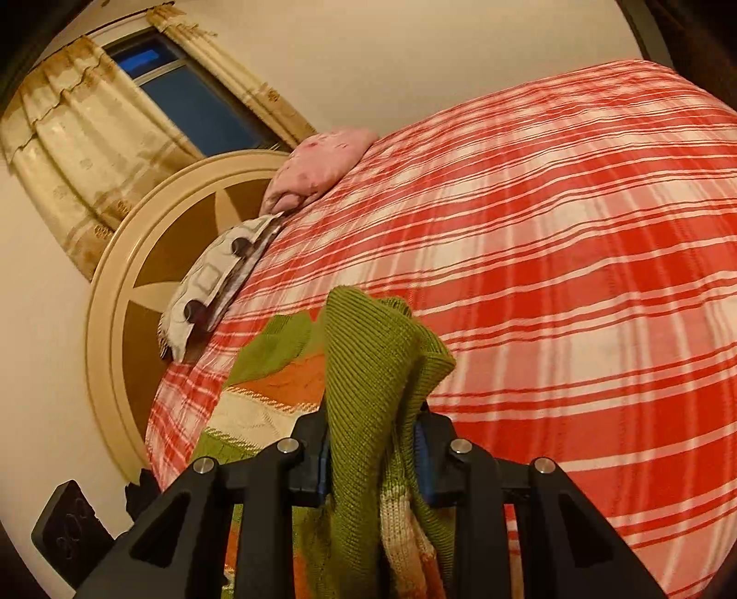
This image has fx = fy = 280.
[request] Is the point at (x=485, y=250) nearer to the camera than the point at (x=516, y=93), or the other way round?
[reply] The point at (x=485, y=250).
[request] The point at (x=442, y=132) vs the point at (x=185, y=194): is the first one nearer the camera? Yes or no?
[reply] Yes.
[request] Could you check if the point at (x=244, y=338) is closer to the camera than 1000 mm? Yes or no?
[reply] Yes.
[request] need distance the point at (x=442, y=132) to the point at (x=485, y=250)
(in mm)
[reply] 594 mm.
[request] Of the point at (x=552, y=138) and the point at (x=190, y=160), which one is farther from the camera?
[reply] The point at (x=190, y=160).
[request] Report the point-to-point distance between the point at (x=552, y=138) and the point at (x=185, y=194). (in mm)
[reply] 1279 mm.
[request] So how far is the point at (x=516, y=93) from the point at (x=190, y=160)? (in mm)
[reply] 1369 mm.
